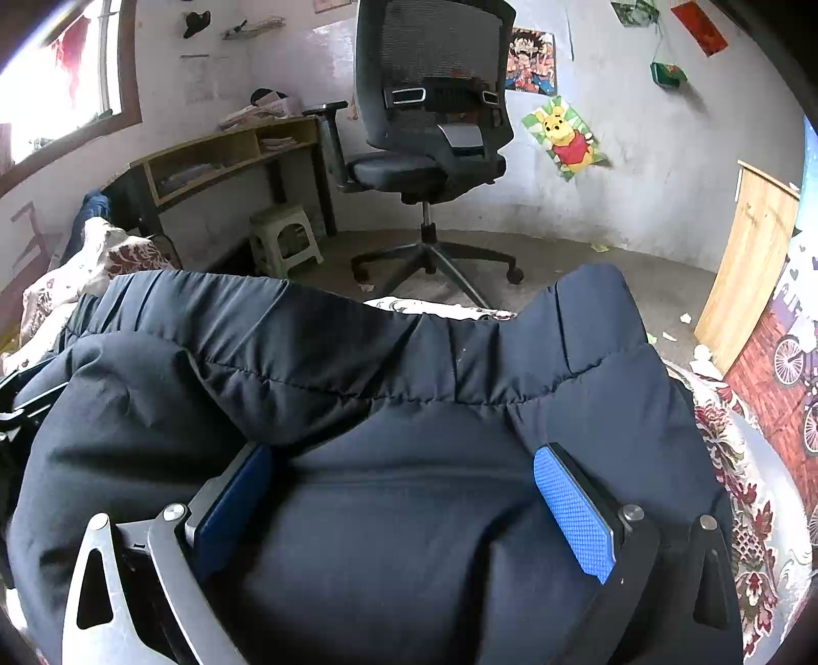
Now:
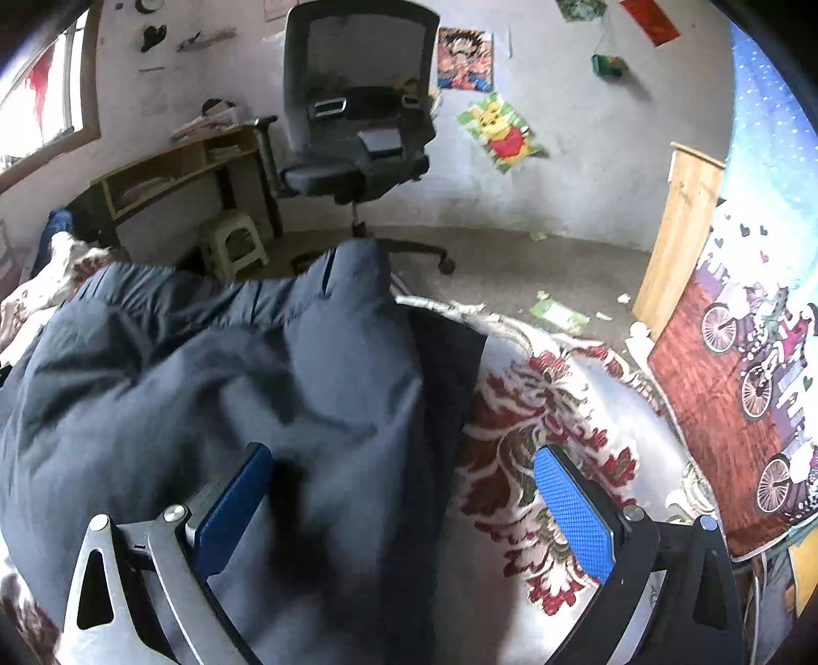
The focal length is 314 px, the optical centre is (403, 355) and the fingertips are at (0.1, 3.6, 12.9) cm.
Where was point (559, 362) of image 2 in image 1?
[721, 414]
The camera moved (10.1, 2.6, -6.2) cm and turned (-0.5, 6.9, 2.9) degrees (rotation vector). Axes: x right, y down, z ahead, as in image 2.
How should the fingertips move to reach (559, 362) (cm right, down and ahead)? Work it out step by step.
Match in image 1: (721, 414)
Lens distortion: too large to triangulate
Estimated depth ≈ 23.4 cm
Right of the camera ≈ 12.7 cm
Down from the camera ≈ 0.6 cm
From the fingertips = (right, down, depth) − fingertips = (12.7, 0.6, 23.4) − (0.1, 3.6, 12.9) = (12.6, -3.0, 10.5) cm
Between the fingers? no
